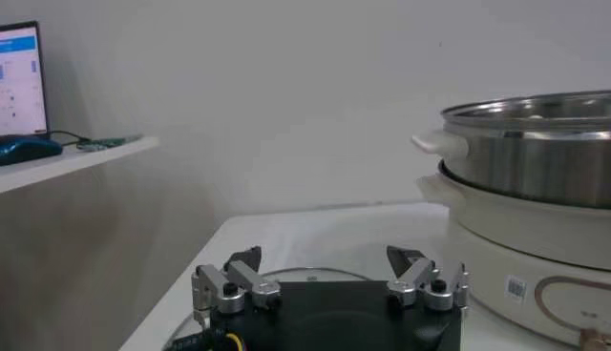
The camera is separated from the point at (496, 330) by 328 mm.
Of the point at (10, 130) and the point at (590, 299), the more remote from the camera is the point at (10, 130).
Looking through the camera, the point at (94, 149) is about 474 mm away.
